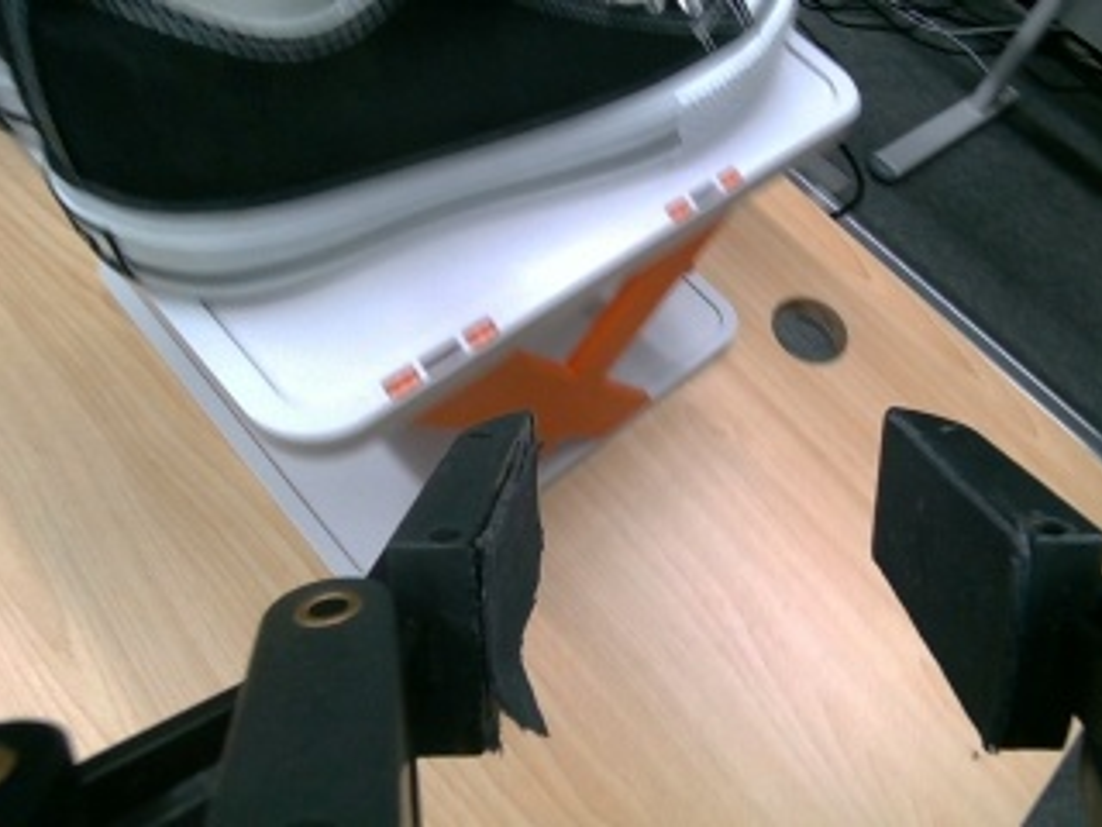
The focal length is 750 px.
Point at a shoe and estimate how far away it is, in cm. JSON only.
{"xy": [260, 139], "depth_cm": 20.3}
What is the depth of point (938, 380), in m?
0.463
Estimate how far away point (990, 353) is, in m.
1.370
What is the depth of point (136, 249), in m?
0.196
